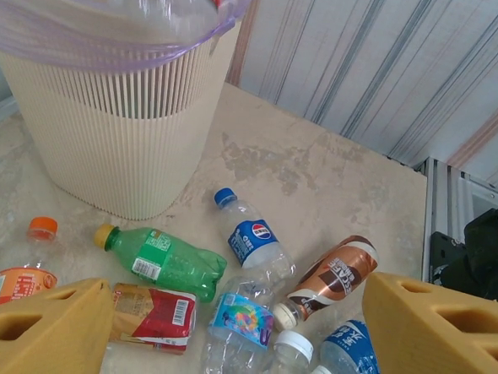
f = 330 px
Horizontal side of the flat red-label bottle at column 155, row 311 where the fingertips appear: right
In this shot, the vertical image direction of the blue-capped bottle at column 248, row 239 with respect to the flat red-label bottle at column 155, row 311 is up.
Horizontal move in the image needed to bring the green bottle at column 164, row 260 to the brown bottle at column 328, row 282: right.
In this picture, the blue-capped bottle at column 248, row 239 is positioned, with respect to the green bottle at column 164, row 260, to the right.
